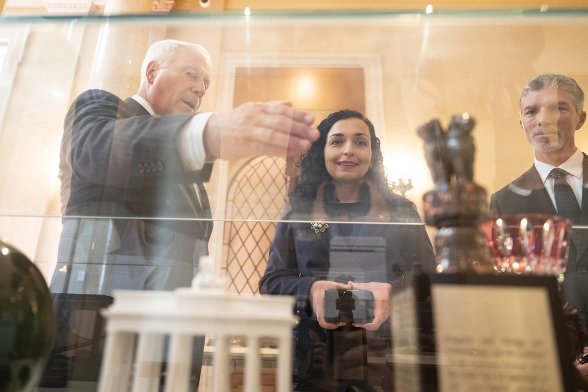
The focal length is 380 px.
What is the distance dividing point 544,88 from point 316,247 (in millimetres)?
413

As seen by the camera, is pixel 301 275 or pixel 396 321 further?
pixel 301 275

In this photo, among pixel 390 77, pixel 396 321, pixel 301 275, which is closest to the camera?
pixel 396 321

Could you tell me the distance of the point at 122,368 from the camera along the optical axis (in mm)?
398

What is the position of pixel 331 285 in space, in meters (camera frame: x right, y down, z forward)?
(0.04, 0.10, 0.43)

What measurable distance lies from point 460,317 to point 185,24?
18.8 inches

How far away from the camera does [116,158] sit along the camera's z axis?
0.47 meters

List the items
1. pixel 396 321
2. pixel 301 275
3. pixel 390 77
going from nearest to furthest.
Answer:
pixel 396 321 → pixel 301 275 → pixel 390 77

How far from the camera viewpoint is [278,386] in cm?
38

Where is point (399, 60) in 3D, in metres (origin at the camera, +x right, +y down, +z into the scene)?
(0.15, -0.19, 0.53)

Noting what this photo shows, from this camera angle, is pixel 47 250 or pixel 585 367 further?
pixel 47 250

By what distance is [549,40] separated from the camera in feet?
1.67

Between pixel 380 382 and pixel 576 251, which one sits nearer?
pixel 380 382

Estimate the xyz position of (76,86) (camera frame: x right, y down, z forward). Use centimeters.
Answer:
(-31, -16, 55)

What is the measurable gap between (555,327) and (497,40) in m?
0.41

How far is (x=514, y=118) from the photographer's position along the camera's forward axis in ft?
1.75

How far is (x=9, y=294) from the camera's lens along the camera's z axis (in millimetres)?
303

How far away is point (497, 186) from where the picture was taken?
48cm

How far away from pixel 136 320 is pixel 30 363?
0.38 ft

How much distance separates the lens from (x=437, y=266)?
12.9 inches

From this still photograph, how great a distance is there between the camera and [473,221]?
31cm

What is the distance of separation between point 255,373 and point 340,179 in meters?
0.25

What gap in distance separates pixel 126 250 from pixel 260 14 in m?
0.34
